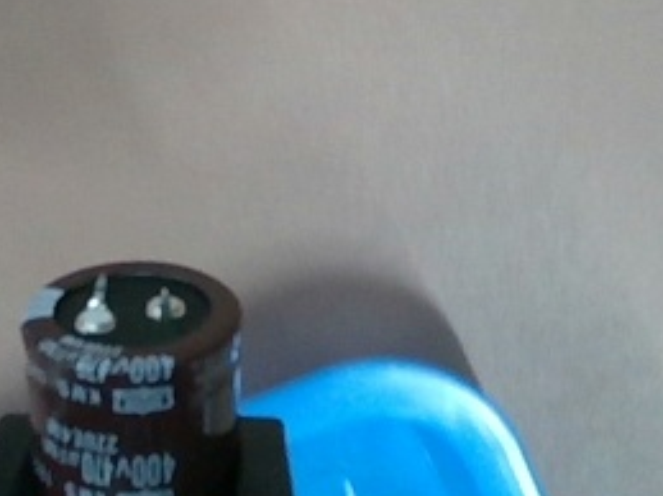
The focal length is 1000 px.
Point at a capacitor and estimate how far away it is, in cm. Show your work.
Location: (131, 341)
Opposite edges: (34, 451), (236, 451)
Apparent size = 236 - 34 = 202 px
True size ≈ 2.7 cm
Depth = focal length · true size / apparent size = 1000 · 2.7 / 202 = 13.4 cm
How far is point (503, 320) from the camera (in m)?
0.26
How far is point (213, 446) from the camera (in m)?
0.13
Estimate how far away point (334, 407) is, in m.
0.23
